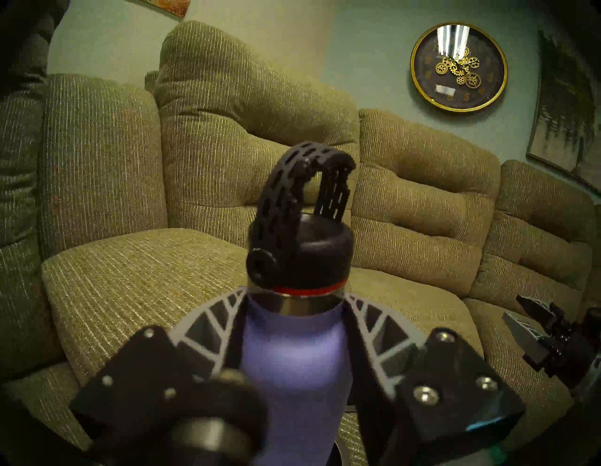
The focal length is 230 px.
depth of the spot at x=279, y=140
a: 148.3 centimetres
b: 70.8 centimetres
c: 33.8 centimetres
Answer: b
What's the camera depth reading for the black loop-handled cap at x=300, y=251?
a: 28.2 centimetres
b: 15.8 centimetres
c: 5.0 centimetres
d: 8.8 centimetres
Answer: d
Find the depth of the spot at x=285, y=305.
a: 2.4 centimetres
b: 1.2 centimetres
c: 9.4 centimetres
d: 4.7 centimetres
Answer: c
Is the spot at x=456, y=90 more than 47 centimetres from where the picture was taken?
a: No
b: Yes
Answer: b
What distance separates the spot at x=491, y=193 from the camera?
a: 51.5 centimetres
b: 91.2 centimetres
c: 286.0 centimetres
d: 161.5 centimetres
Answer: b
